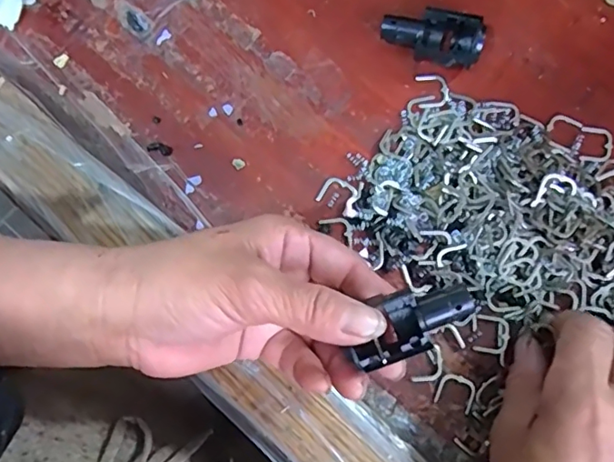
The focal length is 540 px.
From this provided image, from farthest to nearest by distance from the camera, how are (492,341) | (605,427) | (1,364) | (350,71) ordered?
(350,71)
(492,341)
(1,364)
(605,427)

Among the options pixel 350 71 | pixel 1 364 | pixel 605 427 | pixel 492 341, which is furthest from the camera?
pixel 350 71

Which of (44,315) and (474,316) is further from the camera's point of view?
(474,316)

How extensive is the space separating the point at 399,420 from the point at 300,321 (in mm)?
106

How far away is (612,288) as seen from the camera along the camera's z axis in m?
0.274

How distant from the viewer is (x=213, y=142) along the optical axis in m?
0.299

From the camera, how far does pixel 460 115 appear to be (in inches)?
11.51

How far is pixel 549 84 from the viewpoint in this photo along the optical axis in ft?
0.978

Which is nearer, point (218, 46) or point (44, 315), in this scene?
point (44, 315)

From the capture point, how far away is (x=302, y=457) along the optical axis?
25.6 centimetres

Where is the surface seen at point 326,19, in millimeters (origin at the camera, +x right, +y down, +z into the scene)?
(11, -120, 309)

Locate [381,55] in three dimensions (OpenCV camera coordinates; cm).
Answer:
(4.2, -9.8, 30.6)

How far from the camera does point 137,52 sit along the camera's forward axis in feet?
1.013

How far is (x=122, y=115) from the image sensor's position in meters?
0.302

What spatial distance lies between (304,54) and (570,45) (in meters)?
0.148

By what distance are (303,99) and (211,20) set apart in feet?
0.233

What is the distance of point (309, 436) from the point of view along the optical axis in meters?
0.257

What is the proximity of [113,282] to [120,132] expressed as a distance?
13.0cm

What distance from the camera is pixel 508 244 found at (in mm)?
278

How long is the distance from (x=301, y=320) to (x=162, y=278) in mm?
53

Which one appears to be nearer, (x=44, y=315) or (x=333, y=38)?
(x=44, y=315)

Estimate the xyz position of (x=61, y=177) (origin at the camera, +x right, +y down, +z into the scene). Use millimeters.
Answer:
(-126, -27, 279)

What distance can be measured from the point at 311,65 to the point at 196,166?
8.5cm
